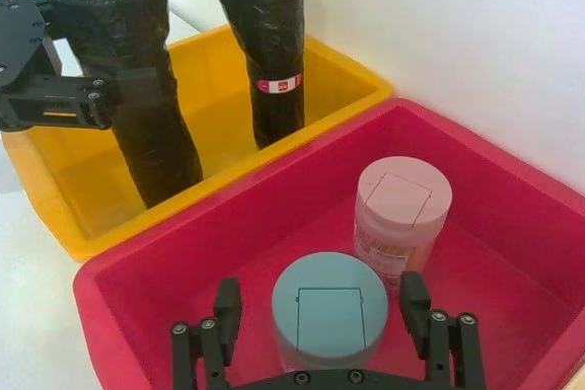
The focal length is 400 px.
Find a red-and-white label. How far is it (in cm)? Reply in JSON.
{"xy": [278, 84], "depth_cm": 28.4}
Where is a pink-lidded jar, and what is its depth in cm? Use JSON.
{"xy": [403, 205], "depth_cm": 20.1}
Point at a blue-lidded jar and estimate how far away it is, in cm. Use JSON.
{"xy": [330, 312], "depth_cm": 16.2}
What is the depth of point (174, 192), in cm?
28.1
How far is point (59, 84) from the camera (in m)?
0.180
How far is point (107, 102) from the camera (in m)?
0.188
